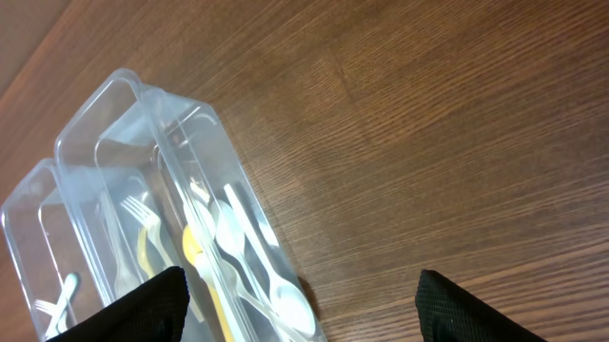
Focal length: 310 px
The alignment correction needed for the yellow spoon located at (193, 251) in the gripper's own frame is 12 cm left and 15 cm down.
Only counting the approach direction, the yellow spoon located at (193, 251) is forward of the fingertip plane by 20 cm.
